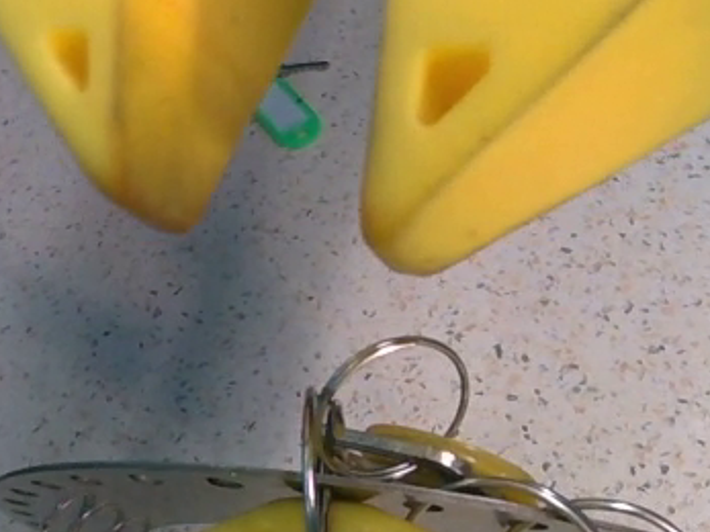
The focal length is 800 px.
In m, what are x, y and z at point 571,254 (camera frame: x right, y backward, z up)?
(0.078, -0.293, 0.004)

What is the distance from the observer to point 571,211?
30.4cm

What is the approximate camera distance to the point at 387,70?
61 millimetres

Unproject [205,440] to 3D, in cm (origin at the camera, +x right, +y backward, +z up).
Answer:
(-5.2, -27.3, -6.0)

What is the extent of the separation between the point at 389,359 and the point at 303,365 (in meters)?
0.03

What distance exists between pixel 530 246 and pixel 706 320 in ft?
0.21

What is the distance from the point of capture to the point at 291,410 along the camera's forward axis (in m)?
0.28

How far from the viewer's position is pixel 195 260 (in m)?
0.32

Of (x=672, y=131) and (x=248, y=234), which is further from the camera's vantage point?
(x=248, y=234)

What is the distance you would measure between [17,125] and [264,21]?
1.110ft

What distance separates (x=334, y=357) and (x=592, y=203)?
0.11 metres

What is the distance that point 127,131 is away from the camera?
7.2 centimetres

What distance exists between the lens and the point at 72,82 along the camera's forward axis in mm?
72

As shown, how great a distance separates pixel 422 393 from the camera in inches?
10.66

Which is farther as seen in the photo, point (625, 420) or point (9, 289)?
point (9, 289)

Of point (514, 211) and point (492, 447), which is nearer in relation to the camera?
point (514, 211)

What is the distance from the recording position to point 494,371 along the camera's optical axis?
0.890 ft
